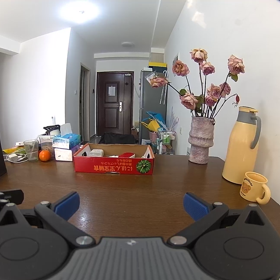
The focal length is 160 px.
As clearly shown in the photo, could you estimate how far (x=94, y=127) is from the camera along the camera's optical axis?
498.0cm

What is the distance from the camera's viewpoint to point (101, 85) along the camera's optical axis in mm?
4868

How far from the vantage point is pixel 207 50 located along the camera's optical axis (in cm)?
119.0

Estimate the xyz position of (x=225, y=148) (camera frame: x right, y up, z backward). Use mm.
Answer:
(575, -49, -977)

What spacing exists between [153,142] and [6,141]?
347.1 cm

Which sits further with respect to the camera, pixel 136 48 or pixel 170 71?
pixel 136 48

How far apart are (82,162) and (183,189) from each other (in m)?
0.407

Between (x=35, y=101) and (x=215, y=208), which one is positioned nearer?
(x=215, y=208)

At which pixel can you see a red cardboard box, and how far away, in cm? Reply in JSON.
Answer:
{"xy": [113, 168], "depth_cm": 63.0}

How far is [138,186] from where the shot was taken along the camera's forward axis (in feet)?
1.769

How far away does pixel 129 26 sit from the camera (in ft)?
8.899

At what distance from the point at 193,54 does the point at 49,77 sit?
9.946 feet

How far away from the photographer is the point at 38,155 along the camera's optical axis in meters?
0.762

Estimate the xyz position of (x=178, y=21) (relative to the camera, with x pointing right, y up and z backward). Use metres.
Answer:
(0.662, 2.000, -2.078)

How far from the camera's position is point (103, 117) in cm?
507.6

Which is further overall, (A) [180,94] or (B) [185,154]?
(B) [185,154]

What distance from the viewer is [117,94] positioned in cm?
493.2

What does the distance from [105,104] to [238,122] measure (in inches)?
188.04
